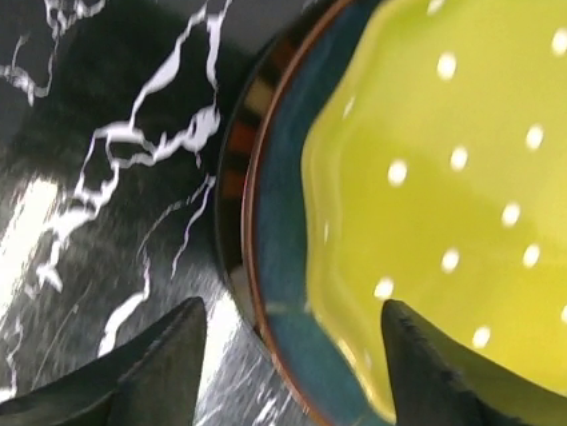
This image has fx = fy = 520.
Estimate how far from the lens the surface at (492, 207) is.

20.1 cm

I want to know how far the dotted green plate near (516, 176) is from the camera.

20.2 cm

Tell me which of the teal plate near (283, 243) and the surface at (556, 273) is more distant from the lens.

the surface at (556, 273)

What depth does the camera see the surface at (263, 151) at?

17.6 cm

